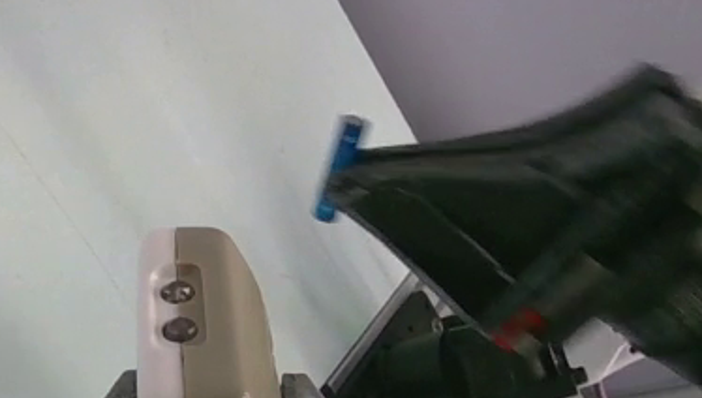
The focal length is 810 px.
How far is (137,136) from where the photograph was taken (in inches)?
21.23

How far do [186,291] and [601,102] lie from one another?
0.23 meters

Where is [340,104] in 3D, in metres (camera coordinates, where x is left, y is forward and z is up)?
(0.013, 0.756, 0.085)

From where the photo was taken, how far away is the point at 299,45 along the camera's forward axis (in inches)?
28.97

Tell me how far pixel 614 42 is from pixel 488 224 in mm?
543

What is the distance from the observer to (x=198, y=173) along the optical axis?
0.57 meters

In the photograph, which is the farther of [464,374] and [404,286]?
[404,286]

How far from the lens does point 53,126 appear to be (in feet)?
1.59

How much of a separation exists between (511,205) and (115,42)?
1.156ft

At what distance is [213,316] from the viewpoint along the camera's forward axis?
0.391 ft

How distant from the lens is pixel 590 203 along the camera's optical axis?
11.54 inches

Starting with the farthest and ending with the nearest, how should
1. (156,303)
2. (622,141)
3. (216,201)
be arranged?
(216,201) → (622,141) → (156,303)

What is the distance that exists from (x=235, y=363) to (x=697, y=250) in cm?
22.2

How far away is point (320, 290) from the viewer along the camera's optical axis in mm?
637

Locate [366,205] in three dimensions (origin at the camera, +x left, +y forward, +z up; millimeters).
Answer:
(-5, 315, -3)

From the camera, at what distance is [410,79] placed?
0.88 meters

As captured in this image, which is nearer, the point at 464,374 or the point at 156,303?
the point at 156,303

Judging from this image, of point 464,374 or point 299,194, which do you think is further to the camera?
point 299,194

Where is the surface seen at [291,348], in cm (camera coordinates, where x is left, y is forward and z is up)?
(4.5, 58.6, -11.0)

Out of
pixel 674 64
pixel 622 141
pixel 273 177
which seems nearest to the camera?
pixel 622 141

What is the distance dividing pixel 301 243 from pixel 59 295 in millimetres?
234

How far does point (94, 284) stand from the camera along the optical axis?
1.529ft

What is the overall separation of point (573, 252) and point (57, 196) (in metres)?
0.31
